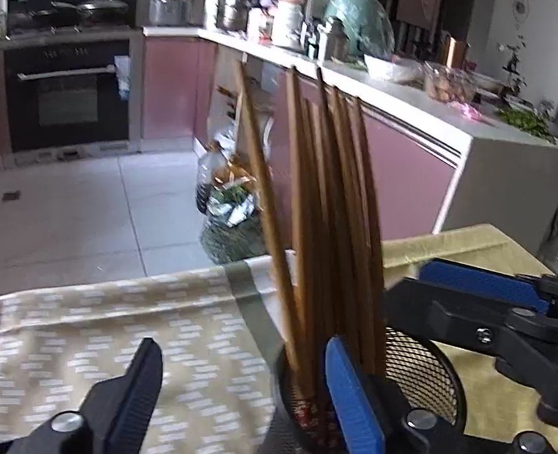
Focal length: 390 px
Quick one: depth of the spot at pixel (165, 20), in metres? 2.112
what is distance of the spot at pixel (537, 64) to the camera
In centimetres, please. 396.0
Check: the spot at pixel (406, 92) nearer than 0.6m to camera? Nope.
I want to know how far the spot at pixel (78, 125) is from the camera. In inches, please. 81.6
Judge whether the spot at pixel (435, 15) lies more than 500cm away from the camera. Nope.
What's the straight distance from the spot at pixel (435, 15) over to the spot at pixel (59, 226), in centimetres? 374.9
